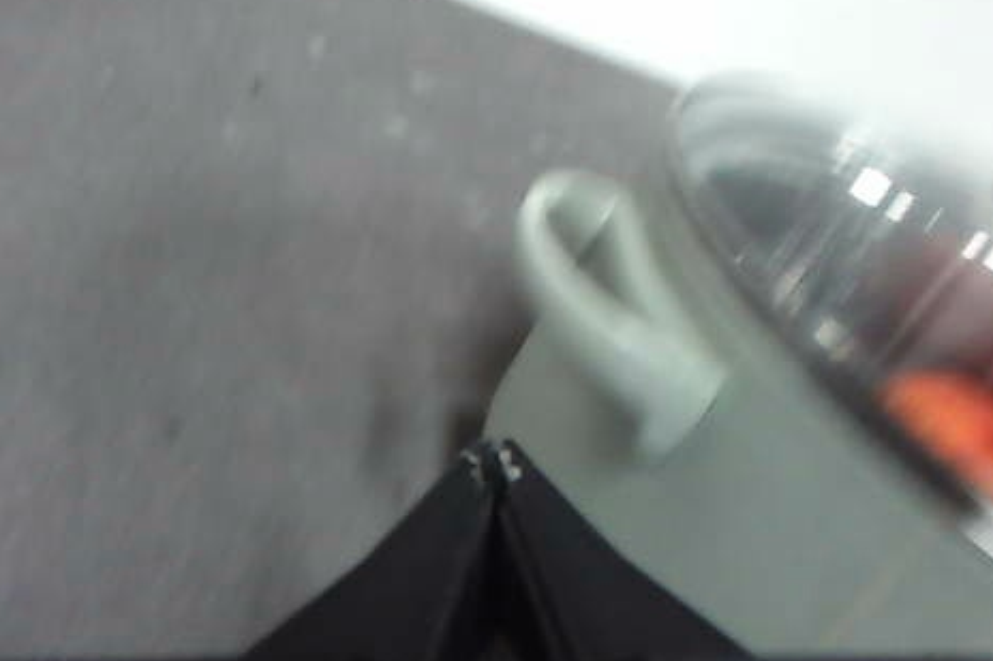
**does the lid fall within 33cm of gripper tips**
Yes.

